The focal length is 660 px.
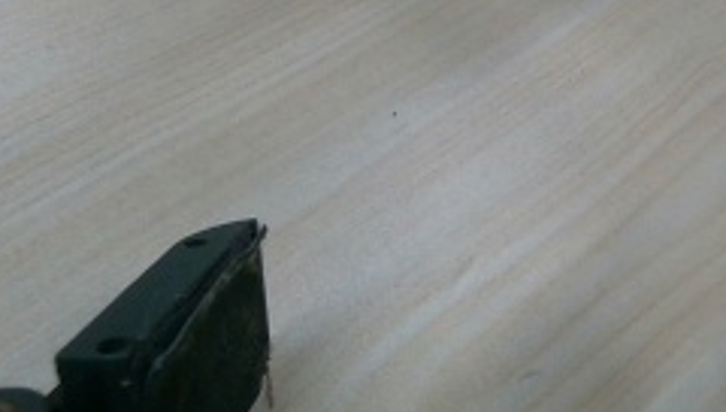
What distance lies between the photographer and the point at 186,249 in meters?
0.09

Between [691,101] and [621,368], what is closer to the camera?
[621,368]

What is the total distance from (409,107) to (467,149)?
0.02 metres

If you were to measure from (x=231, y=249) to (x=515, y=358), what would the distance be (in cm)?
5.7

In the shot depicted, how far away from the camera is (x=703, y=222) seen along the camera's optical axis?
13.0cm

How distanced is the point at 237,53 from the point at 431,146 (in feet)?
0.16

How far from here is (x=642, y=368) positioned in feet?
0.38

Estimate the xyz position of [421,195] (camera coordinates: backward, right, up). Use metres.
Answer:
(-0.132, 0.012, 0.002)

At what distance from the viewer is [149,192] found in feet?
0.43

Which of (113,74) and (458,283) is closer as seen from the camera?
(458,283)

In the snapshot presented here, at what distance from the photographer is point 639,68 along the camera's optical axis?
0.491 ft

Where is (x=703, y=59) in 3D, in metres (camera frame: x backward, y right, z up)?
(-0.152, 0.084, 0.036)

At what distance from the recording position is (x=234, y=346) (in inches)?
3.34

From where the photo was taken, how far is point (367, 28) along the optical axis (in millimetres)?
153

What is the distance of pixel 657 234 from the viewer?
128 mm

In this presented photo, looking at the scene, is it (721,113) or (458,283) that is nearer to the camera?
(458,283)

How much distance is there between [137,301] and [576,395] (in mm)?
77

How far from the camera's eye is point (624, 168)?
13.6 cm

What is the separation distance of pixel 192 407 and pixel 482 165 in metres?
0.08

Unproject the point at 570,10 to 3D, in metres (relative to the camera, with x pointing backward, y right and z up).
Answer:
(-0.158, 0.052, 0.049)

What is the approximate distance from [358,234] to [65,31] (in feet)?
0.26
